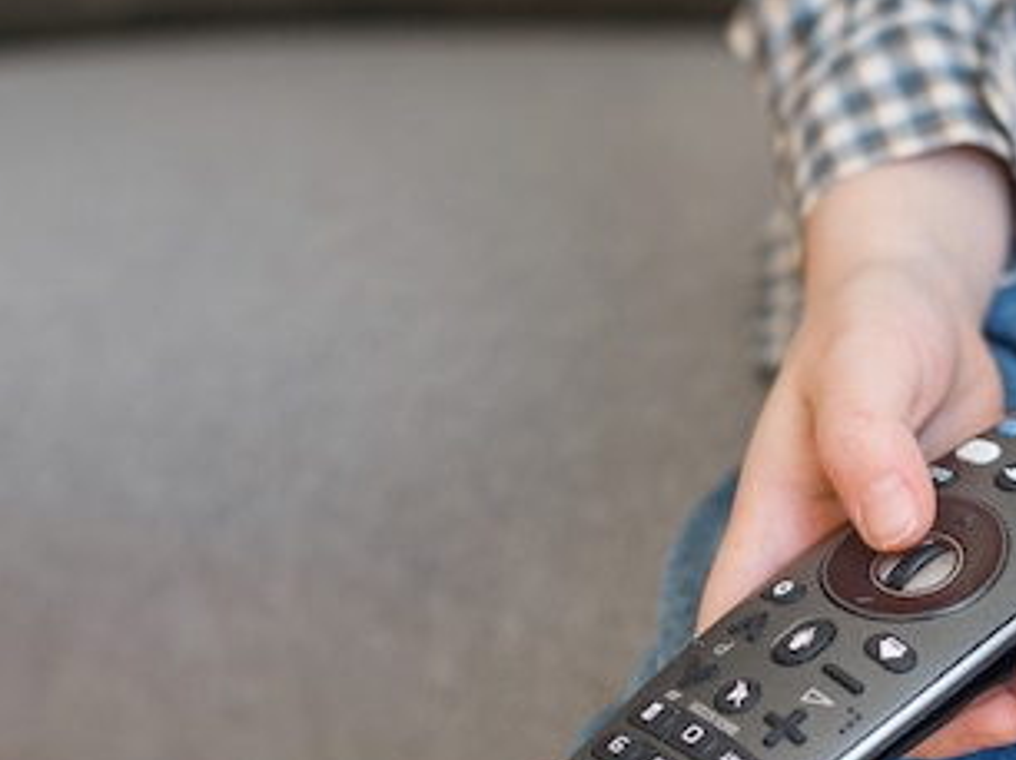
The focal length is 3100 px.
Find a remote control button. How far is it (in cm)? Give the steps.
Position in the image: (921, 565)
Edge pixels: (825, 592), (1007, 539)
Apparent size = sqrt((1007 - 825)^2 + (592 - 539)^2) = 190 px
True size ≈ 3.4 cm
Depth = focal length * true size / apparent size = 3100 * 3.4 / 190 = 55.5 cm
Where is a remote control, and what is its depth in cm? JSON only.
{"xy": [821, 685], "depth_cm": 53.5}
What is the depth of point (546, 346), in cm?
80.2
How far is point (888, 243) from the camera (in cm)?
65.1
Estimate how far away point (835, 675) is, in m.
0.54
